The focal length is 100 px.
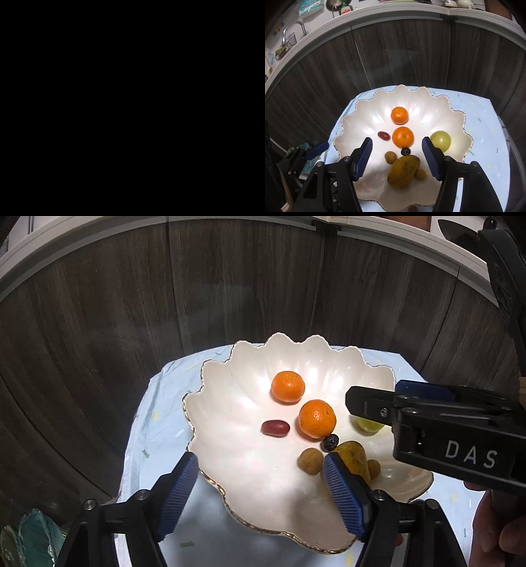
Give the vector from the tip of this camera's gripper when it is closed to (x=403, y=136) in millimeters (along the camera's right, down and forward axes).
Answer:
(12, 13, 72)

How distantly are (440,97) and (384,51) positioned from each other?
0.283 m

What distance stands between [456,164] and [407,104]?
0.726 ft

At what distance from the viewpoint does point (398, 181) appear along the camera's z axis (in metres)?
0.145

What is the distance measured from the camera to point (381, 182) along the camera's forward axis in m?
0.170

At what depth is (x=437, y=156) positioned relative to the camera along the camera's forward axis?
0.076 m

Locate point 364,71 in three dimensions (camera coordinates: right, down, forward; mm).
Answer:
(-137, -169, 380)

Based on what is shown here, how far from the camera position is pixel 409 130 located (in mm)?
209

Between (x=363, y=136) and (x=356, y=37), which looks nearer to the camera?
(x=363, y=136)

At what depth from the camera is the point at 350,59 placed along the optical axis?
1.055 ft

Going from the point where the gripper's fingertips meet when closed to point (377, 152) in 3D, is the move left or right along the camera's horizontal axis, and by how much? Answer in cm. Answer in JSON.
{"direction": "left", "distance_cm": 4.8}

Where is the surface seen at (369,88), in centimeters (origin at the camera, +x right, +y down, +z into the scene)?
(-12.8, -11.1, 44.4)

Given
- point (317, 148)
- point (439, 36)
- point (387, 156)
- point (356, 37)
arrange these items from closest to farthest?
point (317, 148)
point (387, 156)
point (356, 37)
point (439, 36)

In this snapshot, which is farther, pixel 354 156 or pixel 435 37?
pixel 435 37

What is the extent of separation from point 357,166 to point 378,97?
8.70 inches

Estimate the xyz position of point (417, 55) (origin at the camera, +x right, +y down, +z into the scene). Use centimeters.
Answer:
(9.3, -25.8, 39.4)

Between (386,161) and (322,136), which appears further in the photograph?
(322,136)

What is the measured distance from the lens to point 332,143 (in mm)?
251

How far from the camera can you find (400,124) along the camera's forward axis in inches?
10.36

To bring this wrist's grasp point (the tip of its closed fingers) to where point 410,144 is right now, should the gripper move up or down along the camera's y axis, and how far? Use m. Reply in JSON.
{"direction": "down", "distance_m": 0.032}

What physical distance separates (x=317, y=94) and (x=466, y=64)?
70.9cm

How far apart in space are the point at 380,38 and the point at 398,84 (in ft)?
0.781

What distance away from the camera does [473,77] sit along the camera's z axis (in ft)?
1.120

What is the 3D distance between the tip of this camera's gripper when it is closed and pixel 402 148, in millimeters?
87

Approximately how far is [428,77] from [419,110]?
0.316 meters

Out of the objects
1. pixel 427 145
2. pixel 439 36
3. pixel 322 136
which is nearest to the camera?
pixel 427 145

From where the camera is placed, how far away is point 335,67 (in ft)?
1.046
